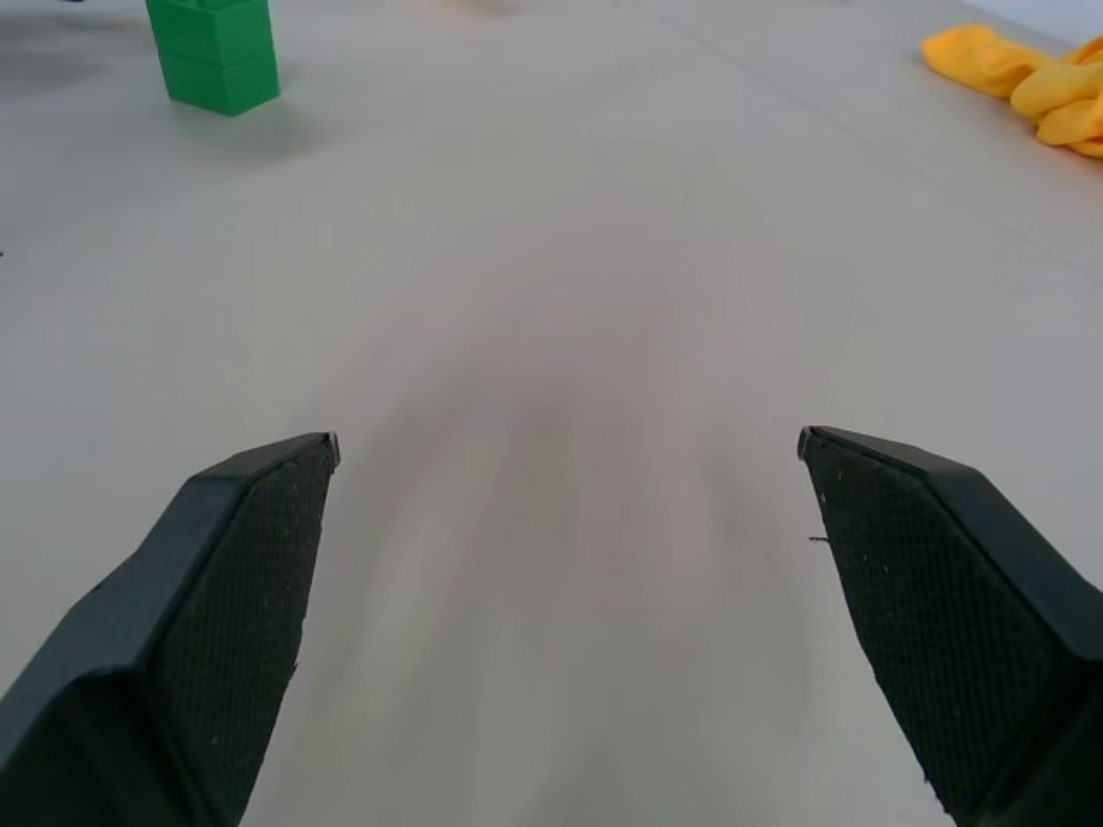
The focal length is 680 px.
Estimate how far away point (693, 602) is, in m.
0.14
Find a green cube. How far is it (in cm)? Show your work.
Position in the image: (216, 52)
Opposite edges: (161, 62), (272, 46)
Apparent span = sqrt((272 - 161)^2 + (62 - 46)^2) = 112 px
Real span: about 4.3 cm
Distance from the camera = focal length * real span / apparent span = 680 * 4.3 / 112 = 26.1 cm
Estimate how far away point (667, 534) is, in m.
0.16
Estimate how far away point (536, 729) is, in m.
0.12
